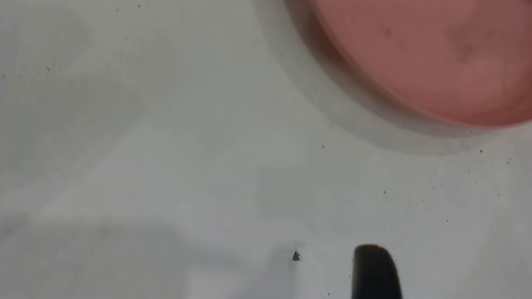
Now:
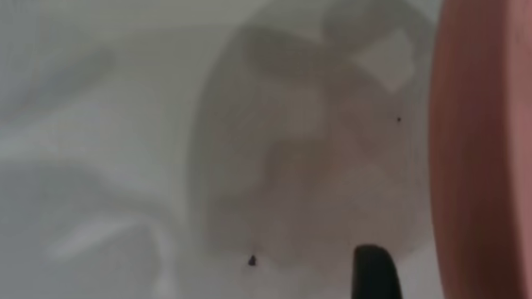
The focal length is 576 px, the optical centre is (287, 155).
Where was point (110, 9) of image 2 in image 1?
[130, 68]
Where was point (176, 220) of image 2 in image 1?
[221, 237]
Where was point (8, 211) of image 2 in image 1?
[79, 256]
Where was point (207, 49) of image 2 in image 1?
[219, 83]
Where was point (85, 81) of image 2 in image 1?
[121, 134]
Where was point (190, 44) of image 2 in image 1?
[204, 82]
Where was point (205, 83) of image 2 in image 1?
[223, 113]
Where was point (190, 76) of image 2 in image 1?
[209, 110]
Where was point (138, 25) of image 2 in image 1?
[156, 76]
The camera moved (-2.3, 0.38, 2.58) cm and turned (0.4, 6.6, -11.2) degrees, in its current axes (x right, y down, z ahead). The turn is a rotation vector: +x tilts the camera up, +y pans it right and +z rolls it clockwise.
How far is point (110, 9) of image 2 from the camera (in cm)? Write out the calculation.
In image 1: (130, 68)
Lens distortion: small
With the camera's turn undone = (130, 68) rotated by (-0.4, -6.6, 11.2) degrees = (77, 32)
Parallax in x = 77 - 110 = -33 px
Pixels from centre = 77 - 287 = -210 px
Depth = (focal length * move right - pixels from centre * move ahead) / parallax = (576 * (-2.3) - (-210) * 2.58) / (-33) = (-1324.8 - (-541.8)) / (-33) = -783 / (-33) = 23.7 cm
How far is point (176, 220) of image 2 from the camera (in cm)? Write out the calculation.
In image 1: (221, 237)
Lens distortion: small
With the camera's turn undone = (221, 237) rotated by (-0.4, -6.6, 11.2) degrees = (137, 222)
Parallax in x = 137 - 176 = -39 px
Pixels from centre = 137 - 287 = -150 px
Depth = (focal length * move right - pixels from centre * move ahead) / parallax = (576 * (-2.3) - (-150) * 2.58) / (-39) = (-1324.8 - (-387)) / (-39) = -937.8 / (-39) = 24.0 cm
